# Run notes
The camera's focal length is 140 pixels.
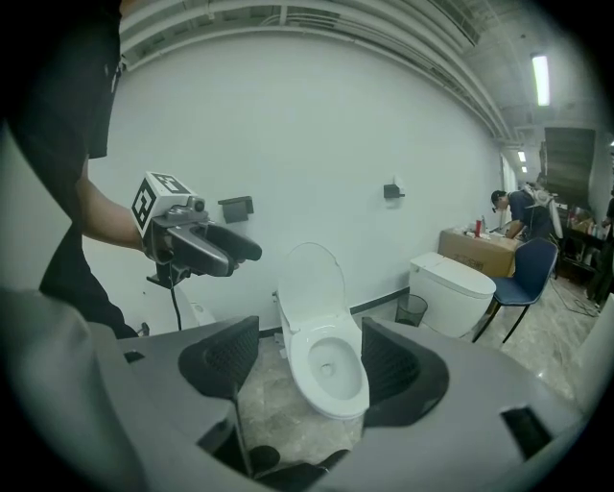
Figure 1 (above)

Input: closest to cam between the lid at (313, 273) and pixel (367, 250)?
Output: The lid at (313, 273)
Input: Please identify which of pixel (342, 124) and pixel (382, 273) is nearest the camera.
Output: Pixel (342, 124)
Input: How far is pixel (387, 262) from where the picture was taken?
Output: 117.6 centimetres
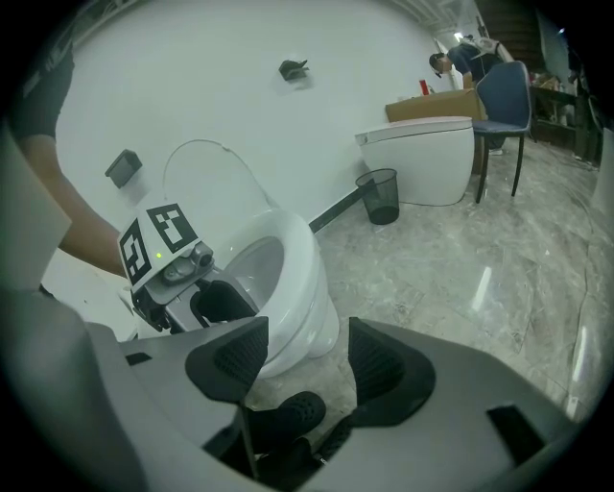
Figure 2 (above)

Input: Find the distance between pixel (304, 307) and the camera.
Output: 16.6 centimetres
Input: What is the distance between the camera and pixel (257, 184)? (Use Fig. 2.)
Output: 50.1 centimetres
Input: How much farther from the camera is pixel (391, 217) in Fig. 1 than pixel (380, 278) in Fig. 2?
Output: 50.1 centimetres
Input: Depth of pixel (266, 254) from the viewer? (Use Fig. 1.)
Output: 93.2 centimetres
